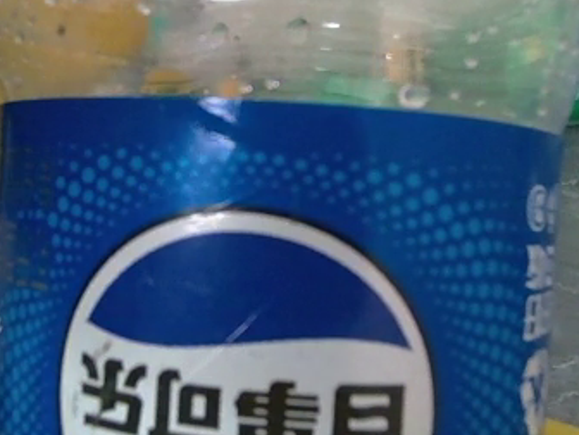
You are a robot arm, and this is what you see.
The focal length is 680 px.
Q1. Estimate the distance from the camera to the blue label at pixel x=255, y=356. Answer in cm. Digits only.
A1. 4.8

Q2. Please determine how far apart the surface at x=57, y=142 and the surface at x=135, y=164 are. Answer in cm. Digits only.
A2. 0.8

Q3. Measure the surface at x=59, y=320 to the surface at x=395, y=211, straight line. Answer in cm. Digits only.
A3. 2.7

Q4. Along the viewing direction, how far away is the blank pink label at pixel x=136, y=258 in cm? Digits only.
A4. not in view

